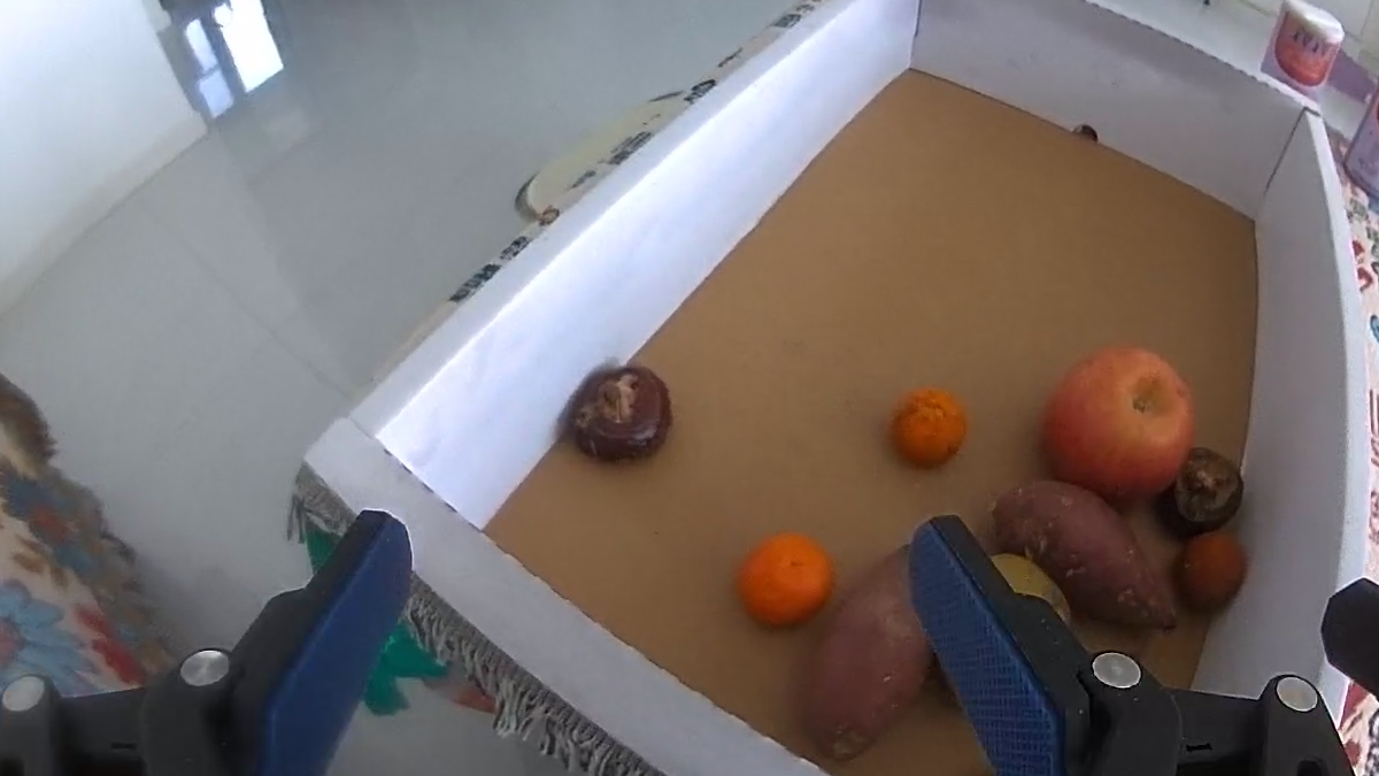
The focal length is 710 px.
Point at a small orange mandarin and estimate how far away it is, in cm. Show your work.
Pixel: (787, 576)
Endpoints: (750, 615), (820, 546)
Apparent size = √((820 − 750)² + (615 − 546)²) = 98 px
True size ≈ 3.4 cm
Depth = focal length × true size / apparent size = 710 × 3.4 / 98 = 24.6 cm
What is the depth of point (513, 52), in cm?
171.1
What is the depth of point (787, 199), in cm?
38.8
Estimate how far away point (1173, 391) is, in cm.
22.5
